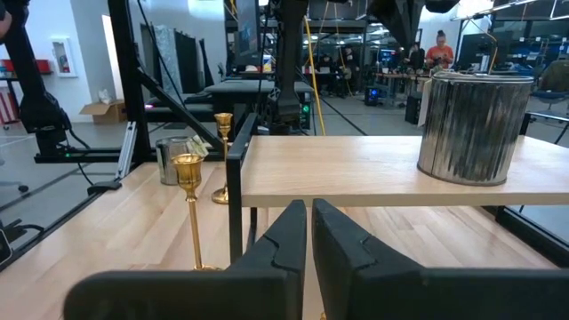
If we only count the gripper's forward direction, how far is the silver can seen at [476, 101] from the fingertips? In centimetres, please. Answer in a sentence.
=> Looking down the gripper's axis, the fingertips are behind the silver can seen at [476, 101] by 14.0 cm.
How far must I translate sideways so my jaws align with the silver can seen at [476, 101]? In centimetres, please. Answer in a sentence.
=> For the fingers to line up with the silver can seen at [476, 101], the hand should shift 14.7 cm to the right.
